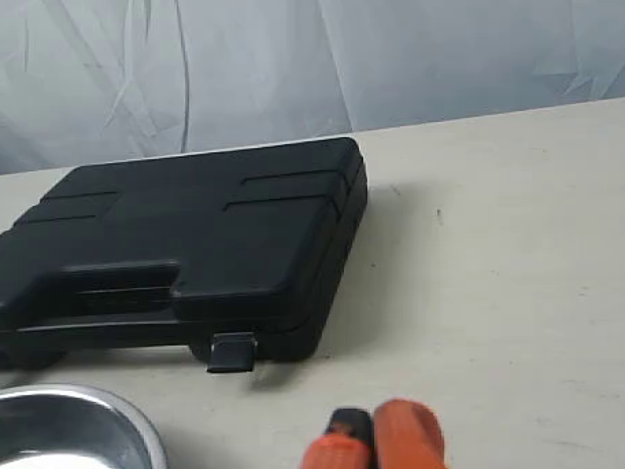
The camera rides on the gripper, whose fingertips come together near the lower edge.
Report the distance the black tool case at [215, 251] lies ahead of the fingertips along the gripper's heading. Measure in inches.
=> ~12.4 inches
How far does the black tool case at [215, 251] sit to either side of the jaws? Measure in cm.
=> left 10.0 centimeters
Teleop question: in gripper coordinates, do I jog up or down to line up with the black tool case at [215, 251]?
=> down
